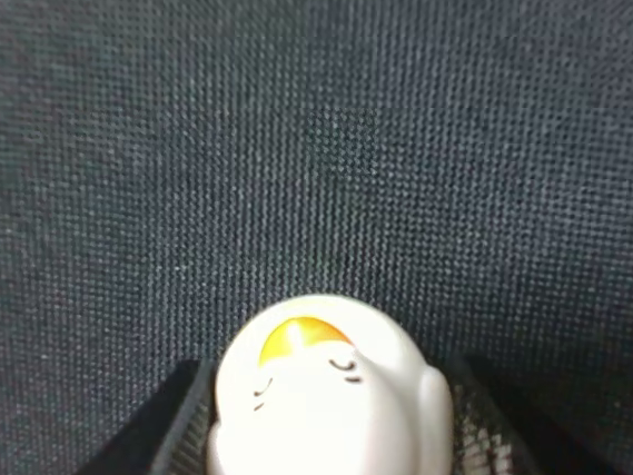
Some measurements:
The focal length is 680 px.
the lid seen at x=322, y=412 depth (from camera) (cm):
9.6
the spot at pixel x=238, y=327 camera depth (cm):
15.9
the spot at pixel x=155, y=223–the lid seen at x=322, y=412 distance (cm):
7.5
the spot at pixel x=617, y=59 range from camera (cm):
13.8
